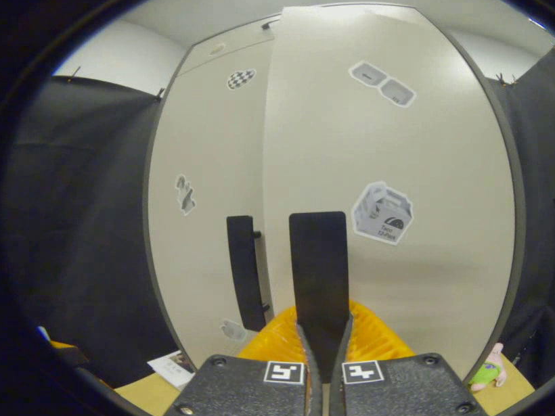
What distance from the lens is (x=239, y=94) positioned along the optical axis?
18.7 centimetres

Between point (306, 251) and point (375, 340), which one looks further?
point (306, 251)

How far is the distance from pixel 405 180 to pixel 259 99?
15.0cm

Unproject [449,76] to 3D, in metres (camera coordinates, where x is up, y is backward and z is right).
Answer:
(0.146, -0.116, 0.147)

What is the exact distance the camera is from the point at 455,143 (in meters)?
0.118

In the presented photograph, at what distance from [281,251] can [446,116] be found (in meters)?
0.182

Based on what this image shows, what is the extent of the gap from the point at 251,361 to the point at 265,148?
0.515ft

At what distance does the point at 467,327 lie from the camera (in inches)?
4.03

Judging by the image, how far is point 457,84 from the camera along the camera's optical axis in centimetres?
11.4

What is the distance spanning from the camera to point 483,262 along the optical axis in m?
0.105

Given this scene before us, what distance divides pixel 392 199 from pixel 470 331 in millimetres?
158

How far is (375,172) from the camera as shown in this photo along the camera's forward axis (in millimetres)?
139

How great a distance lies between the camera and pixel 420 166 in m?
0.128

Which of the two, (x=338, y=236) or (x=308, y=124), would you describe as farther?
(x=308, y=124)

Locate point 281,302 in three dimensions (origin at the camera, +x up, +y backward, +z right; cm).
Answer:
(-8.4, -15.6, 0.1)

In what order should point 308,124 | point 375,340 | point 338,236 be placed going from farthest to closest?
point 308,124 → point 338,236 → point 375,340

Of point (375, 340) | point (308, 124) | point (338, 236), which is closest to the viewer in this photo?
point (375, 340)

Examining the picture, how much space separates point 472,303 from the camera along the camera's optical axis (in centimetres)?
10.4

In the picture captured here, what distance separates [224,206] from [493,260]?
236 mm

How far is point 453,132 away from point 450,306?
0.159 metres

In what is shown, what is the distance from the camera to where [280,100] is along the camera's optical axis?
6.50 inches

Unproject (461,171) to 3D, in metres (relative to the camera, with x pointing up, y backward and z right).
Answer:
(0.034, -0.116, 0.133)

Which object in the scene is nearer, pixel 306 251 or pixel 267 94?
pixel 306 251
